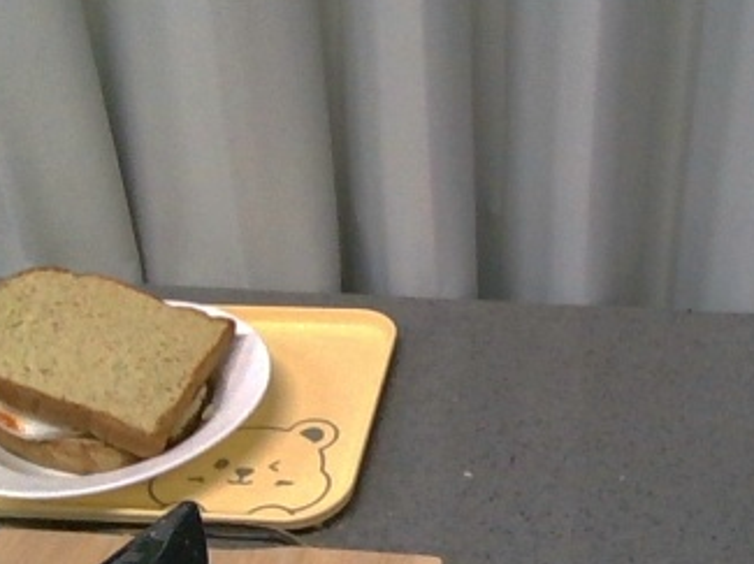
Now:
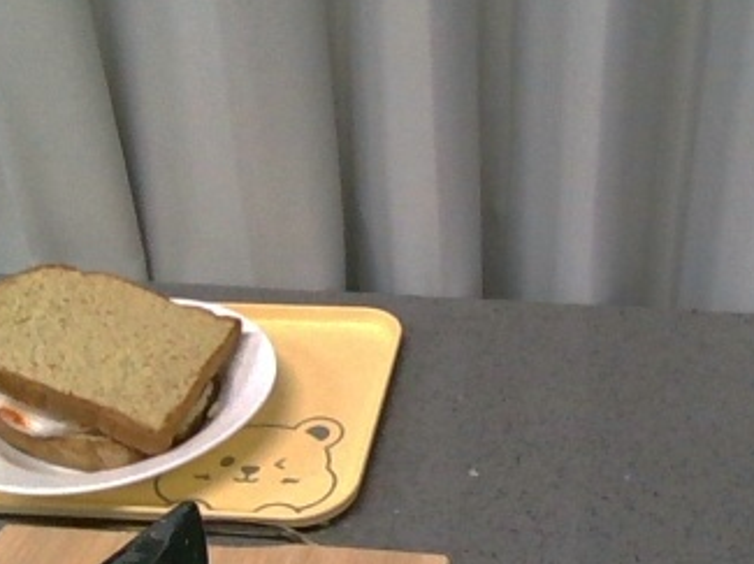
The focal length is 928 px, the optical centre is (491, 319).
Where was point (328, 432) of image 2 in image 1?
[322, 434]
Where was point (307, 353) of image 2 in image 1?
[301, 355]
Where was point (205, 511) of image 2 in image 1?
[202, 513]
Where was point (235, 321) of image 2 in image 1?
[228, 322]
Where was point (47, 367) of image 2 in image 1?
[39, 372]
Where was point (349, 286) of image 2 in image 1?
[344, 288]
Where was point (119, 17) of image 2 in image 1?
[112, 20]
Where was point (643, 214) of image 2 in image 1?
[638, 215]
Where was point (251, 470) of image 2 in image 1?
[245, 472]
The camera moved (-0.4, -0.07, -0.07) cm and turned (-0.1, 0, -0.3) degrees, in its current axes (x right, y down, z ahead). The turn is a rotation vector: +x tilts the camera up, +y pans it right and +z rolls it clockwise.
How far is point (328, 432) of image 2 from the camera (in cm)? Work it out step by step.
Match in image 1: (322, 434)
Lens distortion: small
Corrected for the turn = (322, 434) rotated by (0.1, 0, 0.3) degrees = (321, 431)
Disparity in x = 321 - 328 = -7 px, too small to triangulate
Depth ≈ 57.4 cm
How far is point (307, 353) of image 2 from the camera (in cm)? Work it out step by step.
Match in image 1: (301, 355)
Lens distortion: small
Corrected for the turn = (301, 355) rotated by (0.1, 0, 0.3) degrees = (301, 352)
Disparity in x = 301 - 307 = -6 px, too small to triangulate
Depth ≈ 65.6 cm
